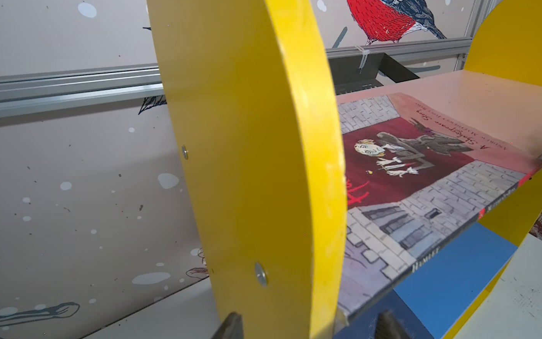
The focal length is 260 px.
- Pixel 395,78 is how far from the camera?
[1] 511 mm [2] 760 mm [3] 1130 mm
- [1]
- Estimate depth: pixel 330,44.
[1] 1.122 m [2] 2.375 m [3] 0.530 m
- [3]
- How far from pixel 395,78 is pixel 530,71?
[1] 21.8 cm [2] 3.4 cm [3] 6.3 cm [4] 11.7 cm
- [1]
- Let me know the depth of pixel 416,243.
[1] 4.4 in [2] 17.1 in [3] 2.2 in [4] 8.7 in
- [1]
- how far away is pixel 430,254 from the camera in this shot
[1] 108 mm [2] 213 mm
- [1]
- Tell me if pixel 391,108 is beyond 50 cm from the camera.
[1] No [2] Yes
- [1]
